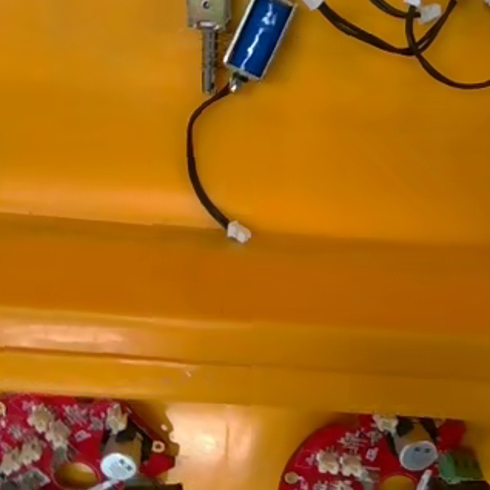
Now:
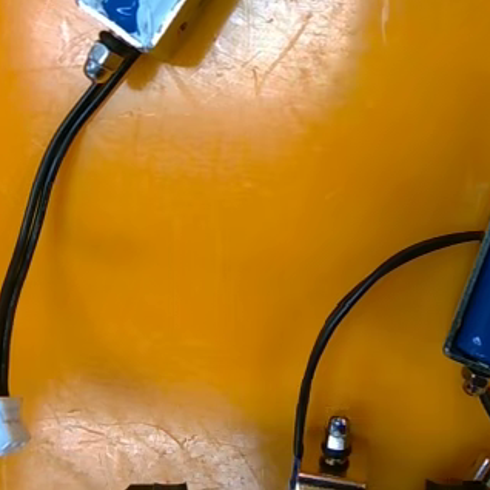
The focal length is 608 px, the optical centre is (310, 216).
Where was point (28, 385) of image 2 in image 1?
out of view
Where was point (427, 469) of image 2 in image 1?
out of view
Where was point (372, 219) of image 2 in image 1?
out of view
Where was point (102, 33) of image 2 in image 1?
out of view
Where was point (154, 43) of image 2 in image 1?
out of view
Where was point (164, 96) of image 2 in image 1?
out of view
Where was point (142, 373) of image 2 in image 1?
out of view
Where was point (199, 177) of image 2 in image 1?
out of view
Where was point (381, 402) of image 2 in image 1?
out of view
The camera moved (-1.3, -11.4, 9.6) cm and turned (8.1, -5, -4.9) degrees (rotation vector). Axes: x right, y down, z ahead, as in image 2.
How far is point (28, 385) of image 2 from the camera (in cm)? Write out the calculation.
Match in image 1: out of view, so can't triangulate
Depth ≈ 13.2 cm
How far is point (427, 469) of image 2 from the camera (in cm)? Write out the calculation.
Match in image 1: out of view, so can't triangulate
Depth ≈ 12.6 cm
